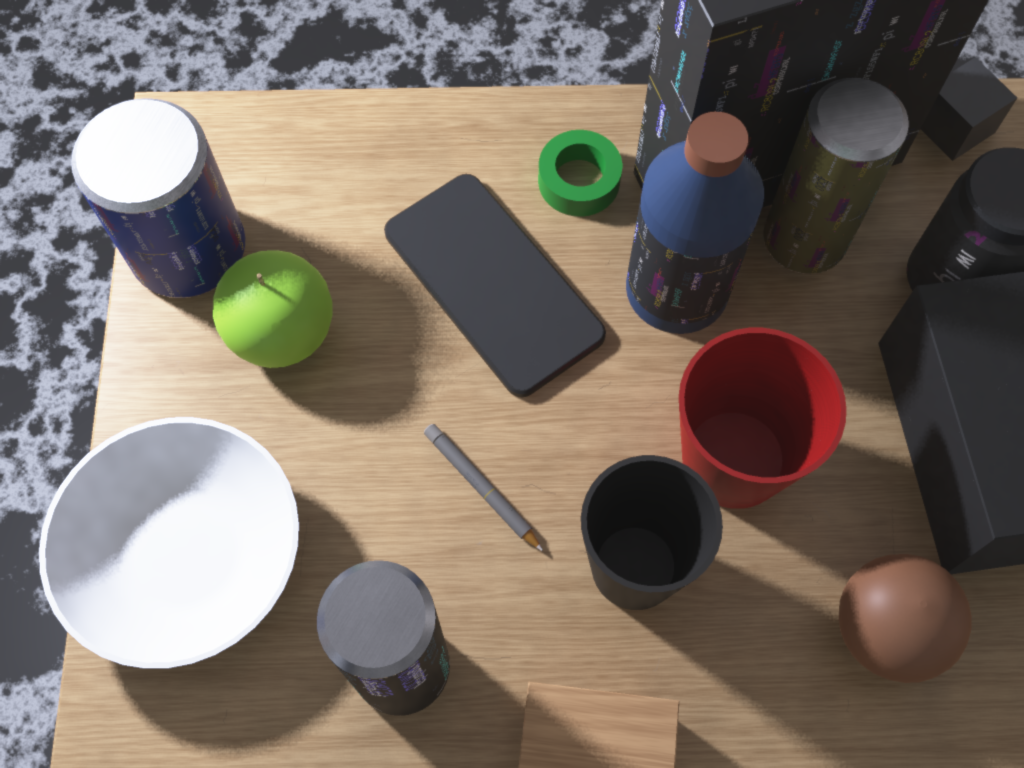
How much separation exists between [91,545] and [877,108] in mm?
491

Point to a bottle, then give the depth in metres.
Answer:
(694, 226), 0.624 metres

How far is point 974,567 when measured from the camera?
66.5 cm

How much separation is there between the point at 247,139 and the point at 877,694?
51.5cm

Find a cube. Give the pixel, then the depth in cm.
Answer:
(967, 109), 74.9 cm

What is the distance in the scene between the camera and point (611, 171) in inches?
29.74

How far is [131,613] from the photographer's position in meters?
0.661

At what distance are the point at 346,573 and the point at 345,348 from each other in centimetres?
21.8

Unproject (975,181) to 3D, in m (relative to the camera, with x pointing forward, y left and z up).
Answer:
(0.650, -0.251, 0.110)

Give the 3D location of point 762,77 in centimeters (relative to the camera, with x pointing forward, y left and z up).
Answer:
(62.6, -13.1, 16.0)

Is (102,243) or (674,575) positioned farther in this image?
(102,243)

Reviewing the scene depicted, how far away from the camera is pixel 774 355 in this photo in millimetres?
651

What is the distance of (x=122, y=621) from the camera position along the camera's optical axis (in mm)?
655

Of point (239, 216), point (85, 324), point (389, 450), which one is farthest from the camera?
point (85, 324)

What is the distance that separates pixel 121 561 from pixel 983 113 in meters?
0.585

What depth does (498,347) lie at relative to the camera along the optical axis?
0.721 meters

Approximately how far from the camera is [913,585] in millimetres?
607

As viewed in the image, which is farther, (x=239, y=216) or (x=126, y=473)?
(x=239, y=216)

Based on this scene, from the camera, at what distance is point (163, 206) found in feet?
2.123
